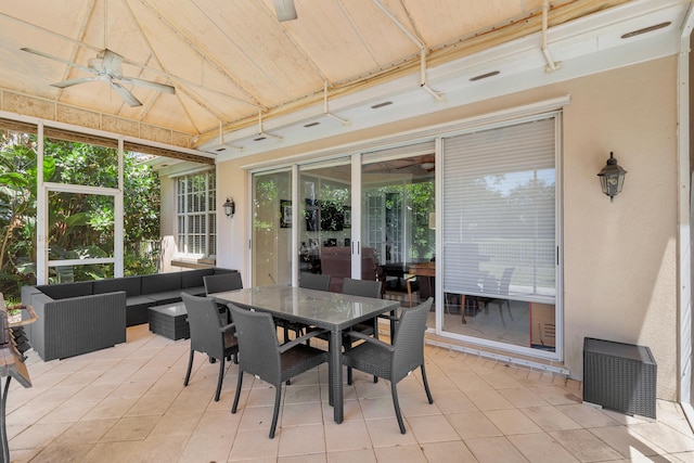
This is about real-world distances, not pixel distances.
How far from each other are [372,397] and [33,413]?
267 cm

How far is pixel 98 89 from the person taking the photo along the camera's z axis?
15.9ft

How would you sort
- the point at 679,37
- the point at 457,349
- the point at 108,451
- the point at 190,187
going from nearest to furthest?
the point at 108,451, the point at 679,37, the point at 457,349, the point at 190,187

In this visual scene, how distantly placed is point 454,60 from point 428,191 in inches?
60.3

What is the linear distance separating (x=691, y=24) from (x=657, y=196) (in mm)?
1309

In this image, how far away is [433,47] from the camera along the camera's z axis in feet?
11.0

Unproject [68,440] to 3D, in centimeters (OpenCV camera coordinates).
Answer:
(-189, 142, 221)

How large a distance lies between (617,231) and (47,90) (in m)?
7.15

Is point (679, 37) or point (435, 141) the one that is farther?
point (435, 141)

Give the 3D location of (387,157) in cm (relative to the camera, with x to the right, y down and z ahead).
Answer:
(57, -103, 457)

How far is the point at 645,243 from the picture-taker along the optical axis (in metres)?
2.80

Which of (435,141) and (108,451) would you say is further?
(435,141)

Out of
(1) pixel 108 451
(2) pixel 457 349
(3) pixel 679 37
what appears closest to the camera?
(1) pixel 108 451

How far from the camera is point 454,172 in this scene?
3.94 meters

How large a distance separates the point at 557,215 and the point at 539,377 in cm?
160

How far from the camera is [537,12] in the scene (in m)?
2.83

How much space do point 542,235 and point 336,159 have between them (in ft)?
9.97

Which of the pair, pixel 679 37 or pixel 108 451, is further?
pixel 679 37

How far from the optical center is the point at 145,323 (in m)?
4.87

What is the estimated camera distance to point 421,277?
4.38 m

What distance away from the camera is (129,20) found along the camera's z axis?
400 centimetres

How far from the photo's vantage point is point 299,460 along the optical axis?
2.03 m

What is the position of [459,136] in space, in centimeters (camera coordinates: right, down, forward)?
(134, -114, 390)
